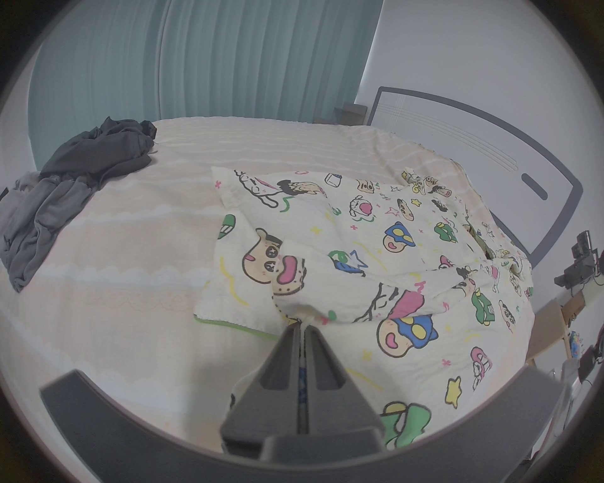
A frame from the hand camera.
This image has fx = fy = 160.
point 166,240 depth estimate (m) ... 0.117
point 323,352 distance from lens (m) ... 0.065
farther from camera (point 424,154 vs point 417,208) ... point 424,154
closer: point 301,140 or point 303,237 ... point 303,237
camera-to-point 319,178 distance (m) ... 0.223
